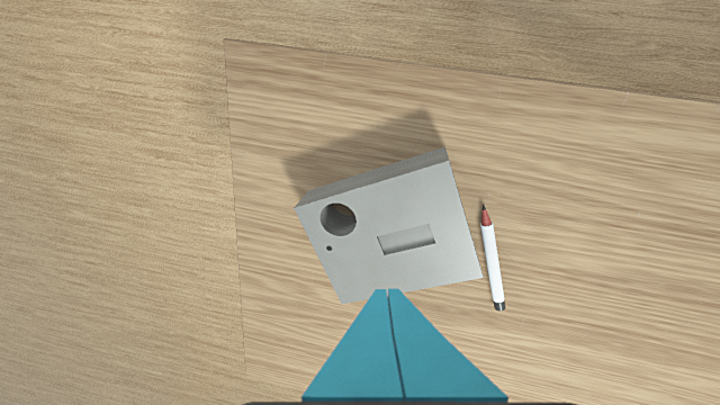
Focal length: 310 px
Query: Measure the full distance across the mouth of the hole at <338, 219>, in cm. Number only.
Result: 4.0
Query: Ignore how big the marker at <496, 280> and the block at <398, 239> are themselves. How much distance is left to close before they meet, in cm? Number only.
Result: 0.9
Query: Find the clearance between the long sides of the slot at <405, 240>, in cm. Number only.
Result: 2.4
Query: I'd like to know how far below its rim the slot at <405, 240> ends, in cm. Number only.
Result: 0.5
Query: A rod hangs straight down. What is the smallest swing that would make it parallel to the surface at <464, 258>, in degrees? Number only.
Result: 90
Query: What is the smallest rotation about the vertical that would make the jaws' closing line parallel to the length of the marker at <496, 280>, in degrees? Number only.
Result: 74
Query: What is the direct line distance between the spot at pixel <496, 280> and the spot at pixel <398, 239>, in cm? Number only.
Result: 13.6
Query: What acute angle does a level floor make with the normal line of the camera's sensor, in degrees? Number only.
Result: 63
